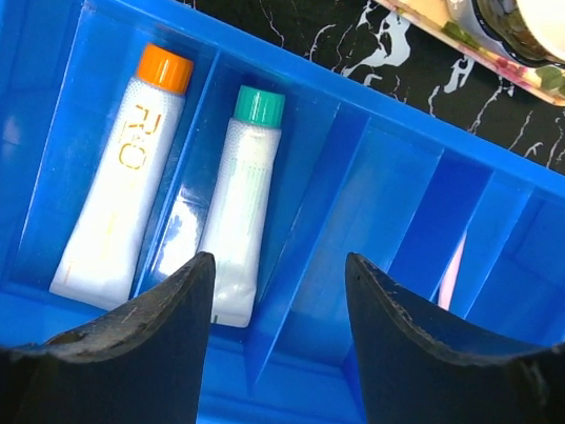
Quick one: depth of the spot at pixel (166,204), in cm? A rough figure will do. 24
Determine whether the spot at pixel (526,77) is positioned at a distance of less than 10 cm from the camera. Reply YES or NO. NO
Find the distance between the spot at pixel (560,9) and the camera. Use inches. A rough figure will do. 8
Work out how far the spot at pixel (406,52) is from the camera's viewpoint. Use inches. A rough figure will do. 11
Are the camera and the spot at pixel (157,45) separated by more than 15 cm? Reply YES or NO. YES
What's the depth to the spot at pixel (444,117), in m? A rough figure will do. 0.28
